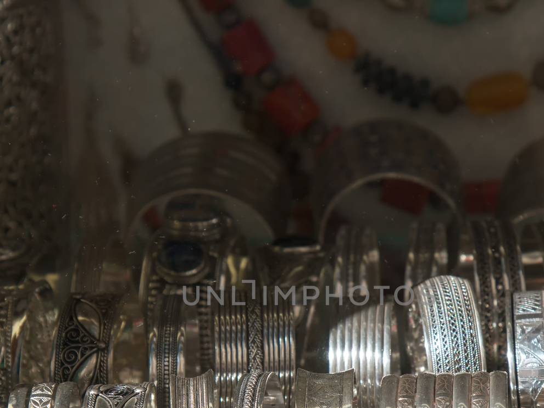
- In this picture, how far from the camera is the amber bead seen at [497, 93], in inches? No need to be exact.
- 27 inches
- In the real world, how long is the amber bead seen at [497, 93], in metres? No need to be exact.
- 0.03 metres
